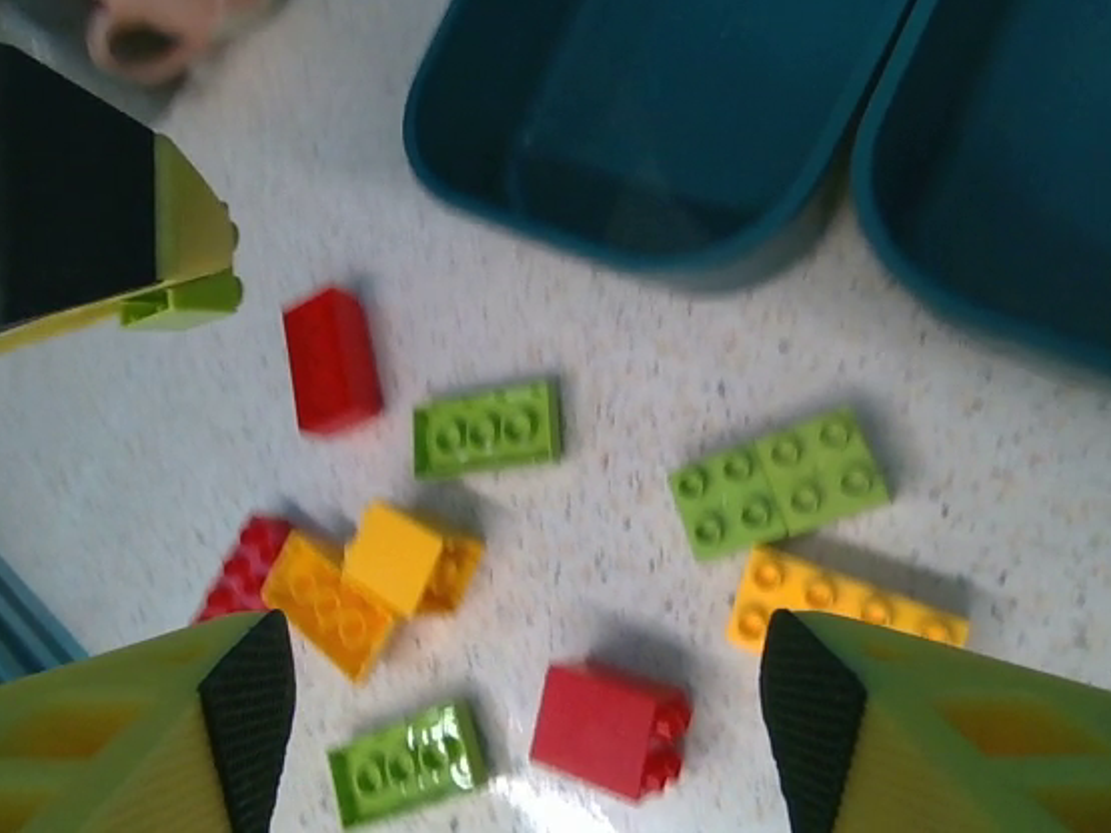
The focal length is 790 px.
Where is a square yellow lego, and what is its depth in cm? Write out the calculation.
Pixel: (395, 553)
Edge pixels: (375, 594), (413, 521)
Size in the image = √((413 - 375)² + (594 - 521)²) = 82 px
Real size ≈ 3.1 cm
Depth = focal length · real size / size in the image = 790 · 3.1 / 82 = 29.9 cm
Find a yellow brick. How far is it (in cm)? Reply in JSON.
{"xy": [337, 617], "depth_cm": 31.5}
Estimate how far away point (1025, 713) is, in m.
0.07
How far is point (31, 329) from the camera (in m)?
0.17
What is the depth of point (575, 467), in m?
0.31
